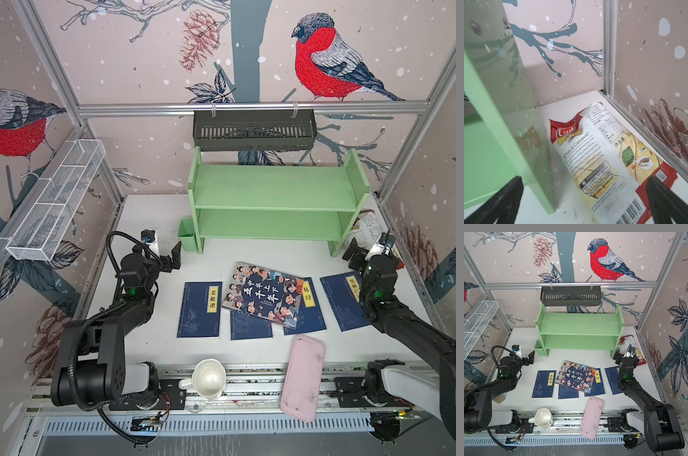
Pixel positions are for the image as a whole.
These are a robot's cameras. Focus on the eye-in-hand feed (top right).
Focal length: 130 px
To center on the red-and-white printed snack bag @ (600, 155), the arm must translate right.
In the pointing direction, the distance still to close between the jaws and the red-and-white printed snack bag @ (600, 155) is 11.9 centimeters.
